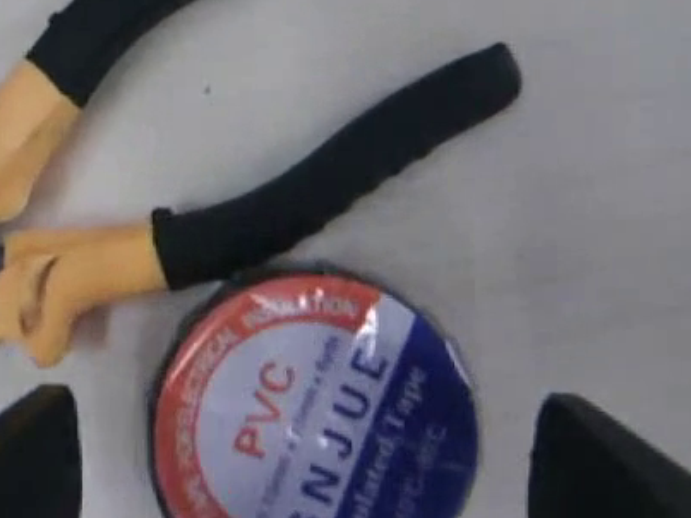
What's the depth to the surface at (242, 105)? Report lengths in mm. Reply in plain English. That's 149 millimeters.
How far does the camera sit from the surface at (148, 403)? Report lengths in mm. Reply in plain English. Roughly 151 millimeters from the viewpoint.
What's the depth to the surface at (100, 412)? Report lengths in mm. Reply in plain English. I'd say 151 millimeters.
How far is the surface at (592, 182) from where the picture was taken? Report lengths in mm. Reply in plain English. Its depth is about 154 millimeters.
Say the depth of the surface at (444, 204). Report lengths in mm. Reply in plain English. 152 millimeters from the camera.
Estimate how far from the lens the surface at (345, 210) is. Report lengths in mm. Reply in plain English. About 141 millimeters.
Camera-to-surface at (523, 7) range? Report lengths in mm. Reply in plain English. The depth is 153 millimeters.
